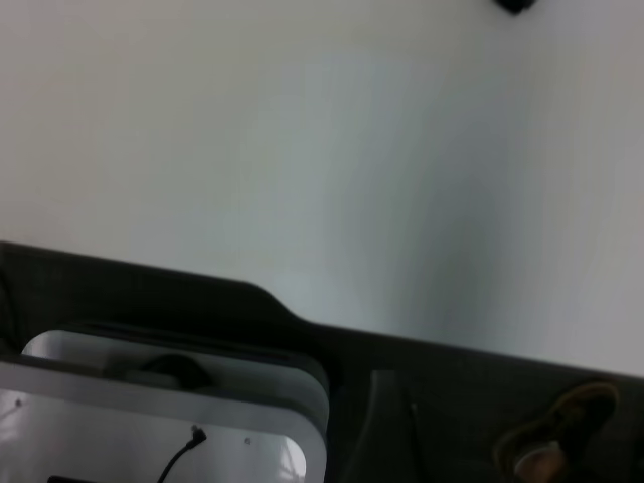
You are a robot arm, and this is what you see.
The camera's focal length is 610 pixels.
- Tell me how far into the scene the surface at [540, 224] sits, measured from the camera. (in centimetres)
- ~50.1 centimetres
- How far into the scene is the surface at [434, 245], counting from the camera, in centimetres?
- ~50.7 centimetres
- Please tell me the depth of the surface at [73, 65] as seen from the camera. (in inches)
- ~19.8 inches
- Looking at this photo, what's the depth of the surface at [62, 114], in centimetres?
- ~50.7 centimetres
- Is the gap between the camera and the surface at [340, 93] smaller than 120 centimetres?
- yes
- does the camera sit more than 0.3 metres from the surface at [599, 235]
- yes
